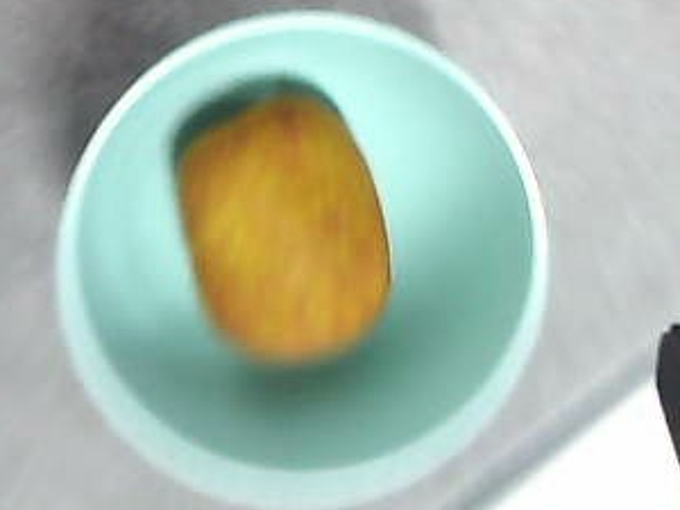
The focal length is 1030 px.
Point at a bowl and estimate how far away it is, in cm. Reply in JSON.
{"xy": [454, 359], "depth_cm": 28.0}
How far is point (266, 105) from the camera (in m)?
0.28
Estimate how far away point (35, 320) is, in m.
0.31
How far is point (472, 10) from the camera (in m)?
0.32
